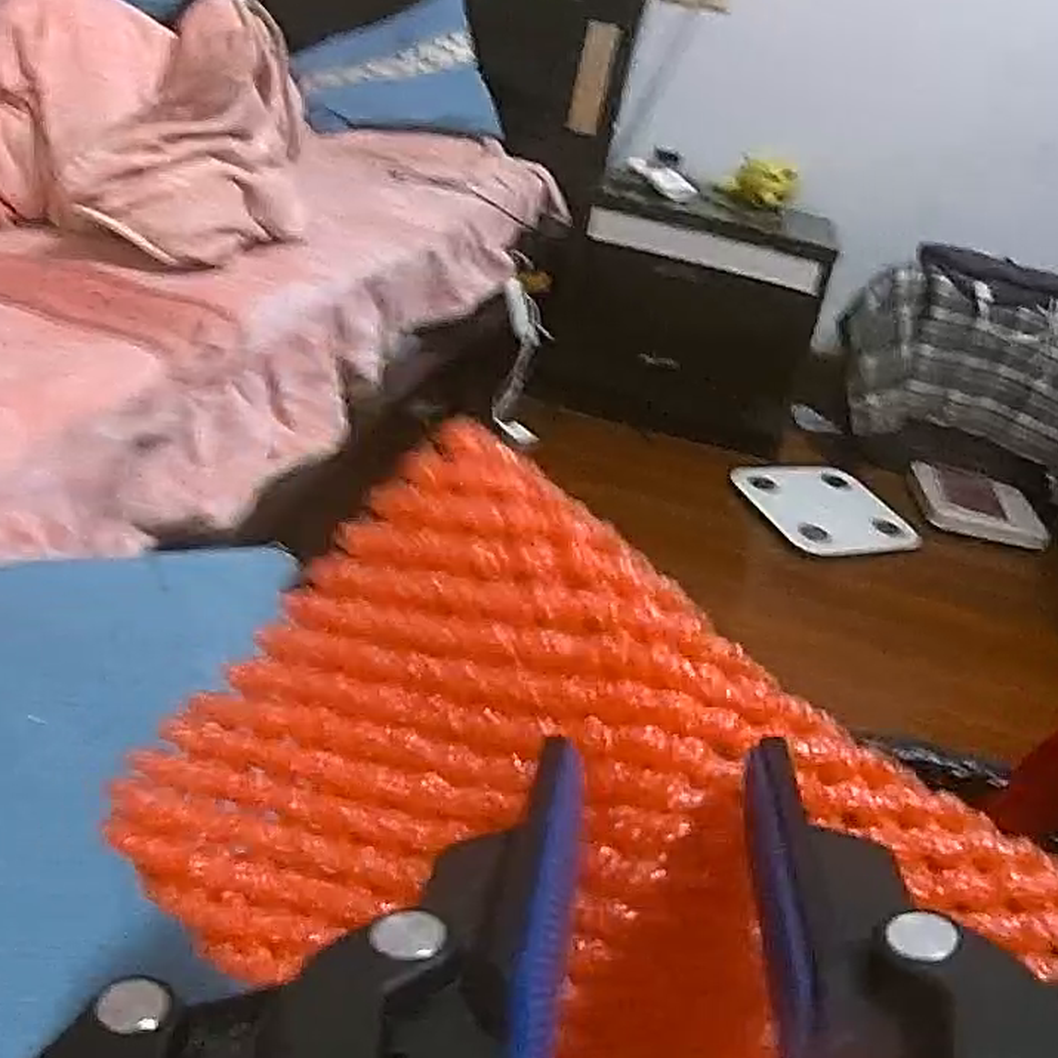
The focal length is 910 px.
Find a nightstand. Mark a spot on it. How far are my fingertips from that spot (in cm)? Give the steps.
Where the fingertips would meet: at (660, 788), depth ≈ 13.1 cm
Nightstand: at (684, 314), depth ≈ 174.8 cm
Ahead = object depth - fingertip depth = 174.8 - 13.1 = 161.7 cm
Right of the fingertips ≈ 4.3 cm
Down from the fingertips ≈ -49.8 cm
Total distance = √(ahead² + right² + down²) = √(161.7² + 4.3² + (-49.8)²) = 169.2 cm
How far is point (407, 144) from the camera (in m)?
1.59
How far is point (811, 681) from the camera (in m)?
1.28
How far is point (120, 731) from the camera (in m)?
0.29
